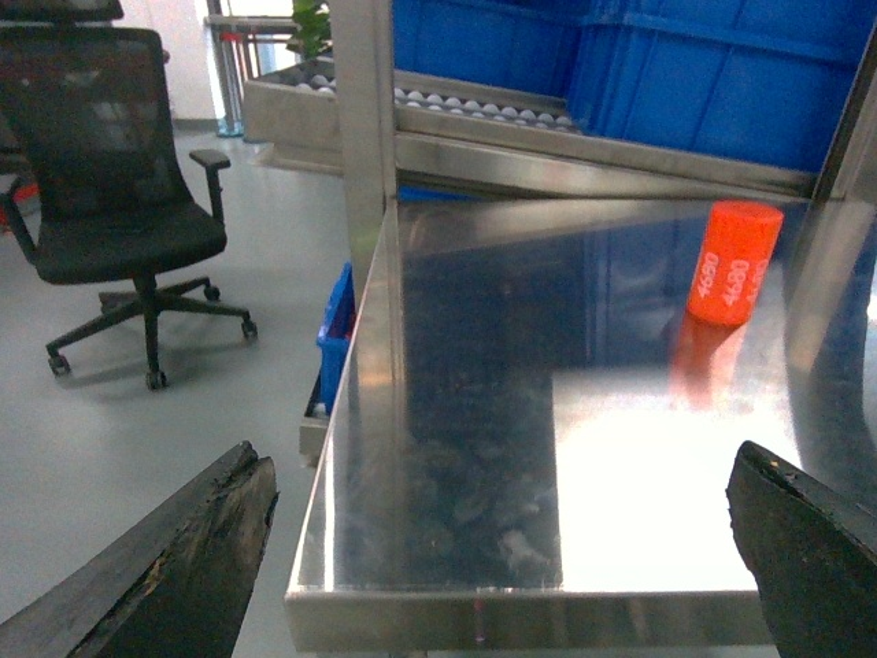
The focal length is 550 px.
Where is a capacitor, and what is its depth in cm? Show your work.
Pixel: (735, 261)
Opposite edges: (701, 253), (765, 272)
Size in the image = √((765 − 701)² + (272 − 253)²) = 67 px
True size ≈ 4.6 cm
Distance = focal length × true size ÷ size in the image = 550 × 4.6 ÷ 67 = 37.8 cm
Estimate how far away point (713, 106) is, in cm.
74.0
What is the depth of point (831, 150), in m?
0.715
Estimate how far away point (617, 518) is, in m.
0.254
